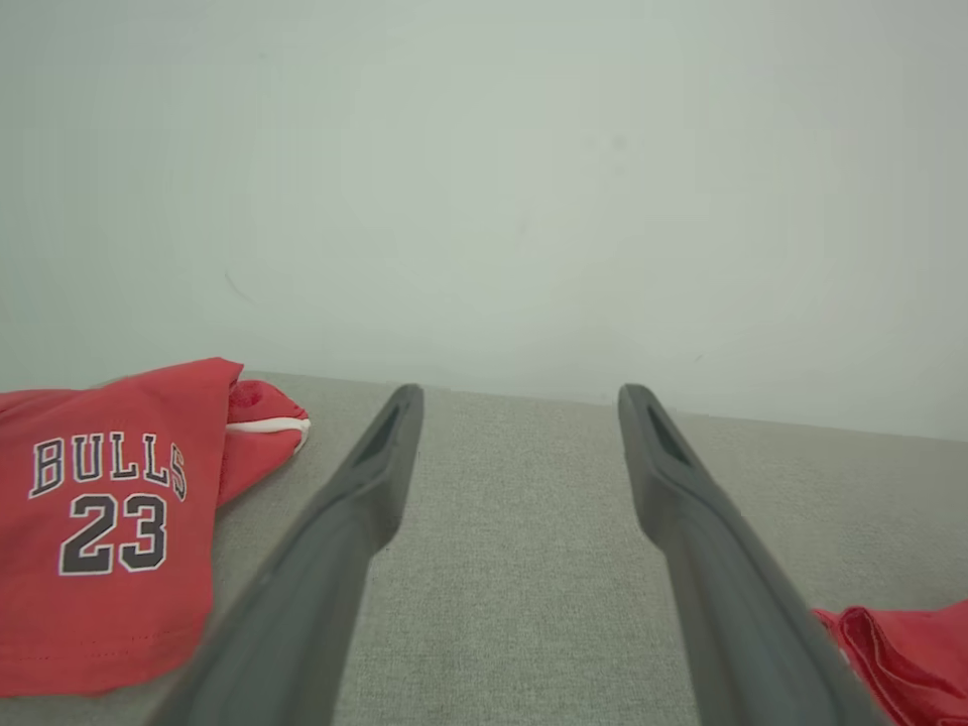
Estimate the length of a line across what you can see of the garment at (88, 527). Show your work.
Actual span ≈ 11.7 cm
Edges: (83, 391), (94, 692)
Span in pixels = √((94 - 83)² + (692 - 391)²) = 301 px
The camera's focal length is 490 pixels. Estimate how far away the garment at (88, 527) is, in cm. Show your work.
Distance from the camera = focal length × actual span / span in pixels = 490 × 11.7 / 301 = 19.0 cm
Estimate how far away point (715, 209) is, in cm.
54.8
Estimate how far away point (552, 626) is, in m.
0.241
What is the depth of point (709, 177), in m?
0.534
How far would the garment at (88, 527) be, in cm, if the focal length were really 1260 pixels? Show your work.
Distance from the camera = focal length × actual span / span in pixels = 1260 × 11.7 / 301 = 49.0 cm
